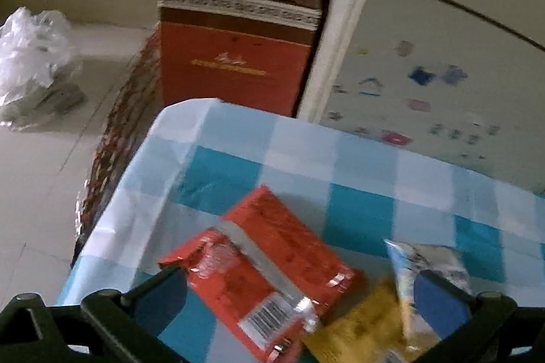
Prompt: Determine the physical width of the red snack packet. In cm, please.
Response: 8.6 cm

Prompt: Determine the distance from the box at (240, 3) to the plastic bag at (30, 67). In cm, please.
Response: 38.5 cm

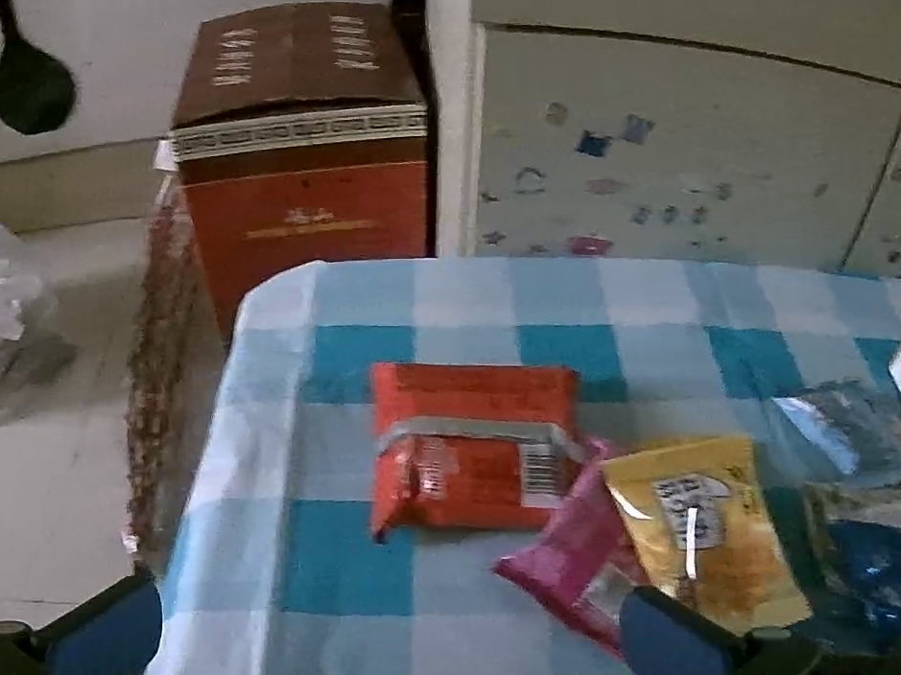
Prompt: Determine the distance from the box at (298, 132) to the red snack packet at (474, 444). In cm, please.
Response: 35.1 cm

